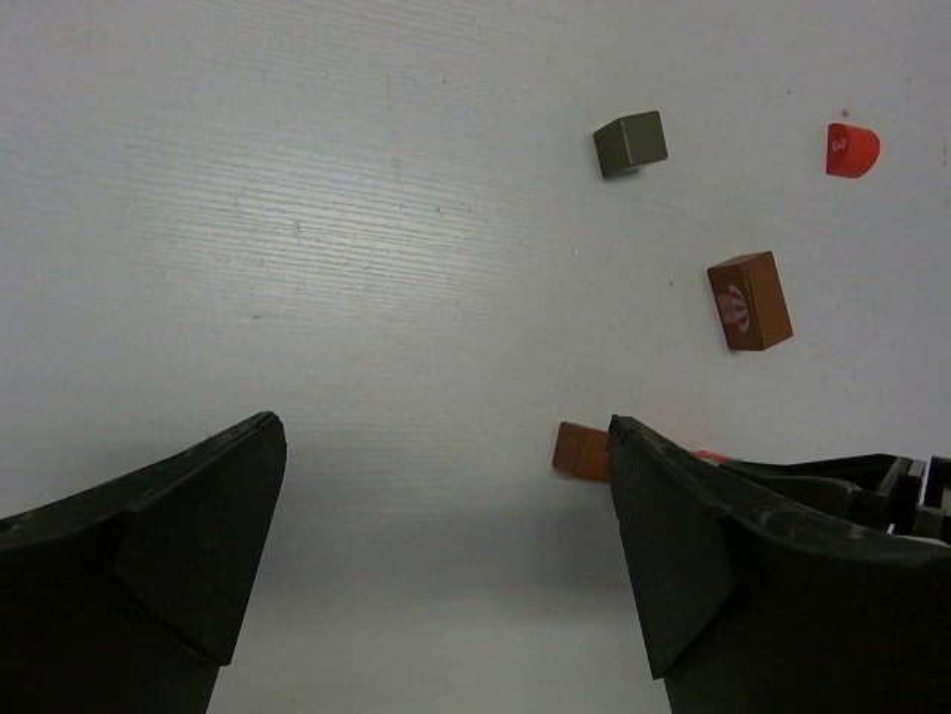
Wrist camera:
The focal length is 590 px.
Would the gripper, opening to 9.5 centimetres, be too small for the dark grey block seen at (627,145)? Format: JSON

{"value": false}

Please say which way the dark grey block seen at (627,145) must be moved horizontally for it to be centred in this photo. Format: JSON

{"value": "left"}

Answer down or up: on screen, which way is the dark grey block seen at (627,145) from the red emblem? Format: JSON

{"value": "up"}

